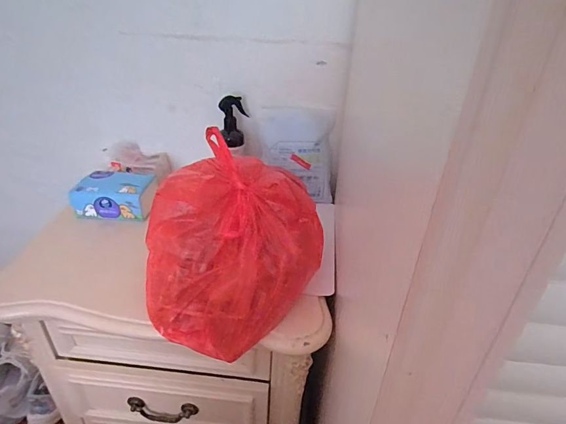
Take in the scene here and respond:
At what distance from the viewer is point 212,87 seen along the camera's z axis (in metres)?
0.77

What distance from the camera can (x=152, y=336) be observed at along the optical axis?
2.046 feet

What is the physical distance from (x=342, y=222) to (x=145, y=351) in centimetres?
41.8

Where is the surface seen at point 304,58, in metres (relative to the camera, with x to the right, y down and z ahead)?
(0.042, -0.297, 0.745)

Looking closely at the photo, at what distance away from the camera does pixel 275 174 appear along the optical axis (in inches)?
22.67

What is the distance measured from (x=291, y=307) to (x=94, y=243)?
1.386ft

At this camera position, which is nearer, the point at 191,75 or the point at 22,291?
the point at 22,291

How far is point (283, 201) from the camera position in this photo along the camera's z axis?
21.41 inches

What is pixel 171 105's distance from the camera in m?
0.80

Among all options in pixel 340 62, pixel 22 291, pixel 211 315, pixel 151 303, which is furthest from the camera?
pixel 340 62

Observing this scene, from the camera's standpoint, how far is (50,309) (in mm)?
575

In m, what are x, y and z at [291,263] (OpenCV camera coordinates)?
(0.012, 0.068, 0.513)

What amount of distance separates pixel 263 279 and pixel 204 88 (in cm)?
45.7

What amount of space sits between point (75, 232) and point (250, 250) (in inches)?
16.27

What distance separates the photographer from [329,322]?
1.838 ft

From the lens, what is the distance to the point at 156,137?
0.85 meters

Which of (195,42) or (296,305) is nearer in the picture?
(296,305)

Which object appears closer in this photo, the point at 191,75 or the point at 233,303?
the point at 233,303

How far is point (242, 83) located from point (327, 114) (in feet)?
0.59

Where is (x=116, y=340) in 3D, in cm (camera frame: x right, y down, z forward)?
(-27.5, 21.2, 63.4)

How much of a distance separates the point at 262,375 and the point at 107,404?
11.93 inches

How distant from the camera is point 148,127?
843mm

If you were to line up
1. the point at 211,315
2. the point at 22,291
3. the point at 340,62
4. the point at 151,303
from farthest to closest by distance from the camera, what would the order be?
the point at 340,62 > the point at 22,291 > the point at 151,303 > the point at 211,315
